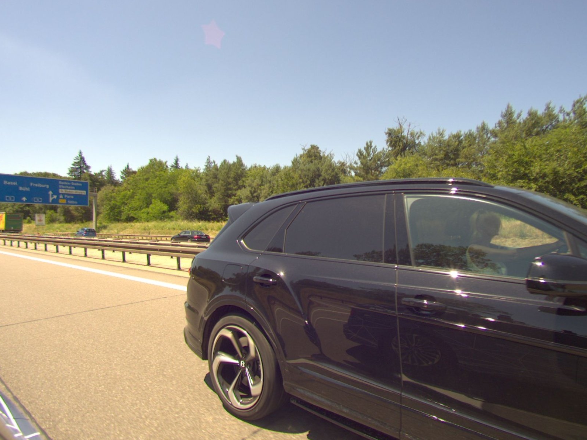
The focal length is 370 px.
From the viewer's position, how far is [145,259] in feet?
50.6

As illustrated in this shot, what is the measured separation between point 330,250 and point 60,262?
14.0 metres

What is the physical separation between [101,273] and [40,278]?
1.47 meters

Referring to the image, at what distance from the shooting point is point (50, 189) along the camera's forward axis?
63765mm

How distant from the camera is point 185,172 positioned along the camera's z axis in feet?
252

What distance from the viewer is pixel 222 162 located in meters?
78.5

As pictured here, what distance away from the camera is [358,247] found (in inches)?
136

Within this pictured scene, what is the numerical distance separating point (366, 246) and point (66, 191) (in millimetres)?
74572

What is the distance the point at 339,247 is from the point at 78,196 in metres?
75.2

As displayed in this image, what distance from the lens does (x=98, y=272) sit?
11.2 meters

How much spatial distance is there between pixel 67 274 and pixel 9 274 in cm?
188

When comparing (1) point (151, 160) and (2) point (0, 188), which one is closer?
(2) point (0, 188)

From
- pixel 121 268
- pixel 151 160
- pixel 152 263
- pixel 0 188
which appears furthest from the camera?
pixel 151 160

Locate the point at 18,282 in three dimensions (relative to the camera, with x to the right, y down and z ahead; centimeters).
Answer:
(-701, 155, 943)

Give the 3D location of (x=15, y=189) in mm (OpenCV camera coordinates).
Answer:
(-45175, -4867, 60052)

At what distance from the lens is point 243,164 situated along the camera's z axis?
227 feet

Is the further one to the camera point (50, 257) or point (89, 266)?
point (50, 257)

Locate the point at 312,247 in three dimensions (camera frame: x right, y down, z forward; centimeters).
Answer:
(18, 24, 336)

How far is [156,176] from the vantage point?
7586 centimetres

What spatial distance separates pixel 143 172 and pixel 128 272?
240ft

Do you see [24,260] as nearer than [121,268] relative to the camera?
No

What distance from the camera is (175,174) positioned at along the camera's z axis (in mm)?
75781

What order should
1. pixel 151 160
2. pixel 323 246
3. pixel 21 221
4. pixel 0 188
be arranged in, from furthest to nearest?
1. pixel 151 160
2. pixel 21 221
3. pixel 0 188
4. pixel 323 246
